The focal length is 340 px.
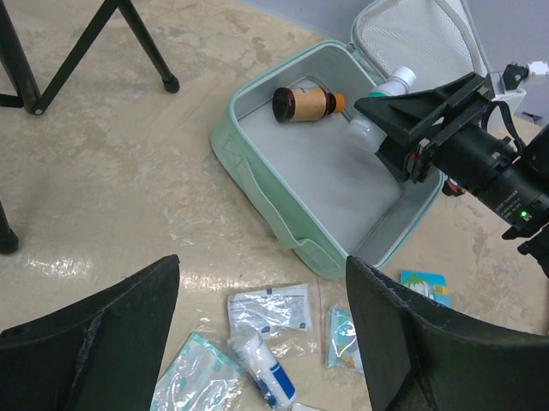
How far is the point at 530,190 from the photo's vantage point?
29.1 cm

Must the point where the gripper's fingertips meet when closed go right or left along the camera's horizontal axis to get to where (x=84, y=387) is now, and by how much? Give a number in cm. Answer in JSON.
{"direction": "left", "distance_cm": 3.6}

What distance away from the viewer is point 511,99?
1.121 feet

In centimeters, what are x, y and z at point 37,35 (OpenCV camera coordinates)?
(-27.1, -19.3, 36.9)

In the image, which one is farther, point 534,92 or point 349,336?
point 534,92

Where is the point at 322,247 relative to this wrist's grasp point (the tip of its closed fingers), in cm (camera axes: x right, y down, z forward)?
(5.4, 1.8, 21.8)

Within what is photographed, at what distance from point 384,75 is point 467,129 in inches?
6.72

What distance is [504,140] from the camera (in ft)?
1.09

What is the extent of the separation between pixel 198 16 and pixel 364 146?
0.989 feet

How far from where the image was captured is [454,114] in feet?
1.05

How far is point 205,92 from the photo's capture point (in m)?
0.44

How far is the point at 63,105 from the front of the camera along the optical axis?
35.9 centimetres

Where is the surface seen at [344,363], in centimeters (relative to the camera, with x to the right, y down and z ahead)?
(7.6, 18.3, 39.1)

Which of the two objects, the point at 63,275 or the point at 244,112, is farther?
the point at 244,112

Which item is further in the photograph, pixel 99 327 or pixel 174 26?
pixel 174 26

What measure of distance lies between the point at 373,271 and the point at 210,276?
279 millimetres

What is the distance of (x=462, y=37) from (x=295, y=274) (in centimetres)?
42.5

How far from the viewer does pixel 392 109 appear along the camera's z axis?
0.35 metres

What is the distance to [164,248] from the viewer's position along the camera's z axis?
359 millimetres

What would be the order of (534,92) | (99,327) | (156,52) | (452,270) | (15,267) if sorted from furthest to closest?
(534,92) > (452,270) > (156,52) > (15,267) > (99,327)

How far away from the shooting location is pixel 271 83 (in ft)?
1.33

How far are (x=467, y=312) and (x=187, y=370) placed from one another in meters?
0.42

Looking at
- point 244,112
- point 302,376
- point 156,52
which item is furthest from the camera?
point 244,112

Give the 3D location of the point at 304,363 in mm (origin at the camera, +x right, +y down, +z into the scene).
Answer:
(28, 180, 384)

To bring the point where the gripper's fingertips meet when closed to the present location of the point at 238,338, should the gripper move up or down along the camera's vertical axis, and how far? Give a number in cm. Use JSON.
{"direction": "down", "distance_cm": 10.6}

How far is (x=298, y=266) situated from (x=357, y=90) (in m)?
0.26

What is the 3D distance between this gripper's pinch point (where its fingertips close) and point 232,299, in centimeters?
23.2
